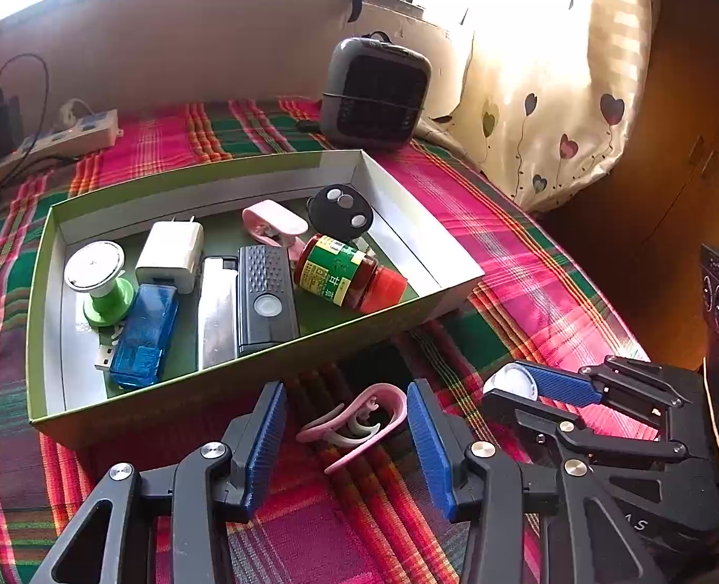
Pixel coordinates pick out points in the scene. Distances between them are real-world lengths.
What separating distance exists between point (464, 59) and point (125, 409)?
0.646 meters

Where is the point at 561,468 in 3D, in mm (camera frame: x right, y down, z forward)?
(55, 47, 65)

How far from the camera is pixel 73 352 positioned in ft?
0.372

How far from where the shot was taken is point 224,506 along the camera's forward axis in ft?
0.194

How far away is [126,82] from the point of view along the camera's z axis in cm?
27.9

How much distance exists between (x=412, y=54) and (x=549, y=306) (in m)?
0.298

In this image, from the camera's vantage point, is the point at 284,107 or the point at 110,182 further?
the point at 284,107

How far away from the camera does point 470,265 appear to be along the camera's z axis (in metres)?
0.195

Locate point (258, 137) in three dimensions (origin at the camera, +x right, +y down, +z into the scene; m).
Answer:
(-0.111, -0.175, 0.320)

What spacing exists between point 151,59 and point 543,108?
628 millimetres

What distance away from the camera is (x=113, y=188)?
153 mm

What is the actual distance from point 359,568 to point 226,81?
53.2 cm

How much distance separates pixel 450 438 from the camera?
0.083 meters

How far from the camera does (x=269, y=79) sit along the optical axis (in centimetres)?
39.6

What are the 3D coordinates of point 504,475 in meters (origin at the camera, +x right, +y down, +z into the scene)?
(0.036, 0.044, 0.064)

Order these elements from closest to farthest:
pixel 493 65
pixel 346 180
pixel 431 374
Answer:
pixel 431 374 → pixel 346 180 → pixel 493 65

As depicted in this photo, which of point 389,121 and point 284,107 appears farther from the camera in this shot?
point 284,107

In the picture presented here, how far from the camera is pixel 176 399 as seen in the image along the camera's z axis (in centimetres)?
10.3

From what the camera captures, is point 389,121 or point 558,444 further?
point 389,121

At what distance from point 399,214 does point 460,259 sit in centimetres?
6.2

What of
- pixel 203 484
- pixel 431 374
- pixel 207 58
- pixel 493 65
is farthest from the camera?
pixel 493 65

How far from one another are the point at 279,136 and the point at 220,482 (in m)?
0.355

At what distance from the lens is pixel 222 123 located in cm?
32.9
